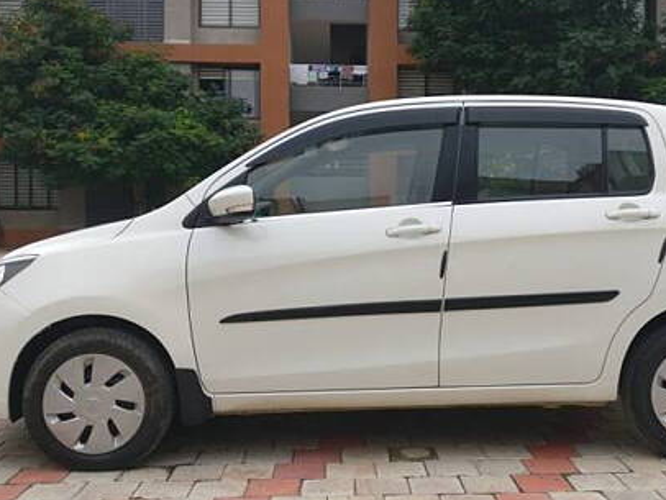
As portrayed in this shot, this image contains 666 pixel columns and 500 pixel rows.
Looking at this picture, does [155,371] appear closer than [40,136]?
Yes

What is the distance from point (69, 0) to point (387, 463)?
22.5m

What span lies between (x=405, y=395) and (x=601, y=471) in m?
1.08

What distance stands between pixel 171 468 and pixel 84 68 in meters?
21.1

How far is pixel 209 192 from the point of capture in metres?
4.46

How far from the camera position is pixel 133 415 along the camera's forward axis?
440 centimetres

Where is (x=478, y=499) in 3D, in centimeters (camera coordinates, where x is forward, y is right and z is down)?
(397, 69, 118)

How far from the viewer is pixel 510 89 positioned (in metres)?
23.7

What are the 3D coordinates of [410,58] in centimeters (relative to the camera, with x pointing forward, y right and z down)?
(2740, 254, -625)

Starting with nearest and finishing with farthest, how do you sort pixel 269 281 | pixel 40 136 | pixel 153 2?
pixel 269 281 < pixel 40 136 < pixel 153 2

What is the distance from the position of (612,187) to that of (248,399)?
2.23 metres

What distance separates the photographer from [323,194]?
4.45 metres

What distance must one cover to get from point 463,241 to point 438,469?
1.20 meters

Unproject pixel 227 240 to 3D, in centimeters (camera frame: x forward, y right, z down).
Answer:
(436, -54, -5)

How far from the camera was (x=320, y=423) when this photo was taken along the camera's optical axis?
5.30m

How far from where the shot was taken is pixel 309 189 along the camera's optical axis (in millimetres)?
4467

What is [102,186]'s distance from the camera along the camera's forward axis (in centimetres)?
2649

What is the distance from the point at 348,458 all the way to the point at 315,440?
0.40m

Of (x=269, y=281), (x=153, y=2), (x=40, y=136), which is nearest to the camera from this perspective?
(x=269, y=281)

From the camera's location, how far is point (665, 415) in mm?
4399

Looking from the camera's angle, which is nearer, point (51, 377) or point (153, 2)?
point (51, 377)

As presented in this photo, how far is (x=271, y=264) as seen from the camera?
4329mm
